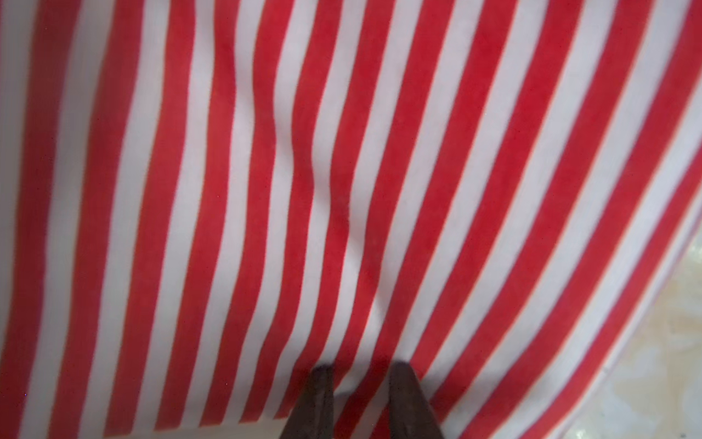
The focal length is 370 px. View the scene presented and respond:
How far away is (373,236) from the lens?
8.7 cm

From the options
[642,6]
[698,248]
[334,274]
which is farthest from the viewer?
[698,248]

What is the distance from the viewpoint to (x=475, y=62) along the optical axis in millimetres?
72

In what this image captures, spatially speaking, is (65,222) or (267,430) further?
(267,430)

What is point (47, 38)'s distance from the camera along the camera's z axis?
0.213 feet

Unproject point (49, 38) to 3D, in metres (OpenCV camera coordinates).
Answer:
(-0.055, -0.031, 0.065)

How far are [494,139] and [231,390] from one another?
3.39 inches

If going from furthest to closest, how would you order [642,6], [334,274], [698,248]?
[698,248]
[334,274]
[642,6]

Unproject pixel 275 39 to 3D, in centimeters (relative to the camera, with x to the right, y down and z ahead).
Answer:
(-1.5, -3.3, 7.0)

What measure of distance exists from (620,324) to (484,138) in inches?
2.34

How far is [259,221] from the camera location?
0.280 feet

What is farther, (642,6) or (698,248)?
(698,248)

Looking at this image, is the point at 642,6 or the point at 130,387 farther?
the point at 130,387

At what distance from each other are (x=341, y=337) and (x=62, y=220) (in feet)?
0.218

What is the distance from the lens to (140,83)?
0.233 ft

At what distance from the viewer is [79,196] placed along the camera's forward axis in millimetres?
78

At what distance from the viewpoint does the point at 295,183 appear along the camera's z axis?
0.083m

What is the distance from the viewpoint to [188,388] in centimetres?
9.7

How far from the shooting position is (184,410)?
0.099 metres

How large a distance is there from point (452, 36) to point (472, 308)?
0.058 metres

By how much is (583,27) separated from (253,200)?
7.4 cm

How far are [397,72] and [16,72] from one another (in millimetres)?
72

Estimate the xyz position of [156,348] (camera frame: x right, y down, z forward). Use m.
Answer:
(-0.047, 0.029, 0.093)
